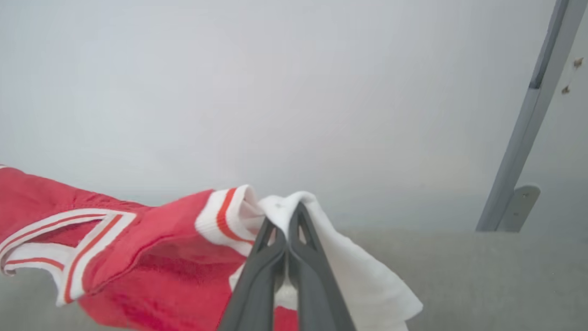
> how far away is the spot at pixel <497, 112> from the camera in this shot
No need to be exact. Reply in plain English.
The picture puts the spot at pixel <497, 112> at a depth of 0.38 meters.
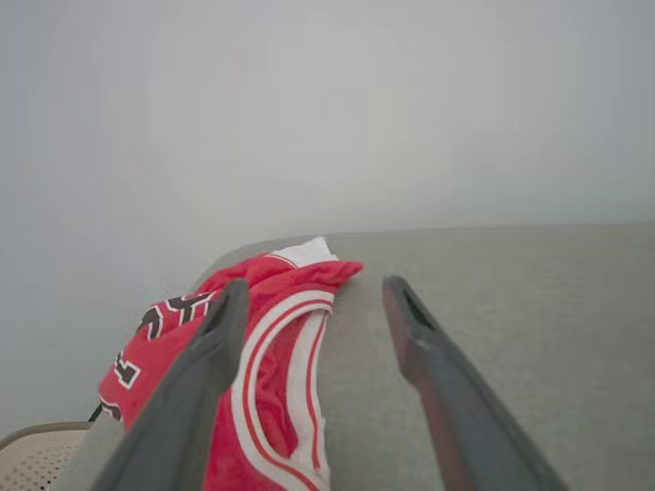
> how far away is the spot at pixel <461, 176> from the camera in this shot
No need to be exact. Reply in plain English.
The picture puts the spot at pixel <461, 176> at a depth of 0.51 meters.
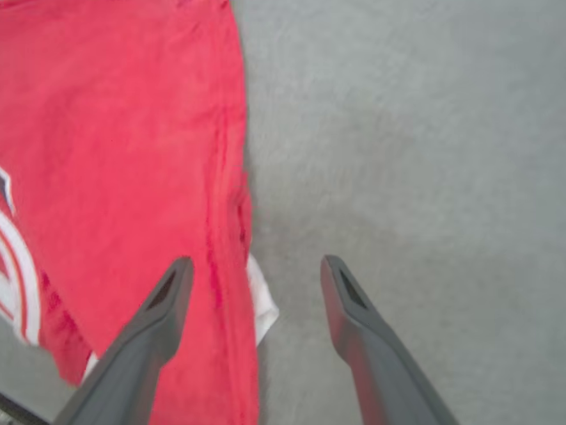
> how far away is the spot at pixel <207, 238> from the camera in this shot
No need to be exact. Reply in plain English.
The picture puts the spot at pixel <207, 238> at a depth of 0.21 meters.
